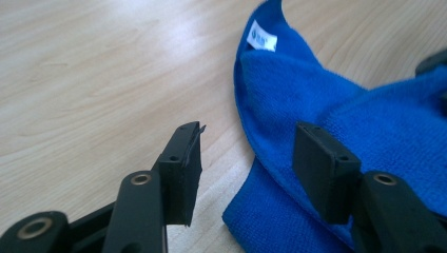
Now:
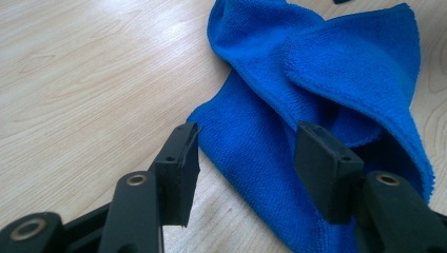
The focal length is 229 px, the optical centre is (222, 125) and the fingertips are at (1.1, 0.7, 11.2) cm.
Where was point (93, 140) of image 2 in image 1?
[105, 163]
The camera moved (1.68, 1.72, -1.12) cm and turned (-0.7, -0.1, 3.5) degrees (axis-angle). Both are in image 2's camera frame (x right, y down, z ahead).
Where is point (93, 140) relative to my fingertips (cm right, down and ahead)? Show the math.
In image 1: (105, 163)
Lens distortion: small
Without the rotation = (105, 163) rotated by (0.7, 0.1, -3.5) degrees = (108, 167)
Disparity in y = 167 − 140 = 27 px
Pixels from centre = 167 − 125 = 42 px
Depth = (focal length × move down − pixels from centre × move ahead) / disparity = (229 × 1.72 − 42 × (-1.12)) / 27 = (393.88 − (-47.04)) / 27 = 440.92 / 27 = 16.3 cm
Right of the camera = (x − centre x) × depth / focal length = (93 − 222) × 16.3 / 229 = -9.2 cm
Down from the camera = (y − centre y) × depth / focal length = (140 − 125) × 16.3 / 229 = 1.1 cm
From the fingertips = (right, down, depth) − fingertips = (-9.2, 1.1, 16.3) − (1.1, 0.7, 11.2) = (-10.3, 0.4, 5.1) cm
Would the fingertips close on that exact spot? no
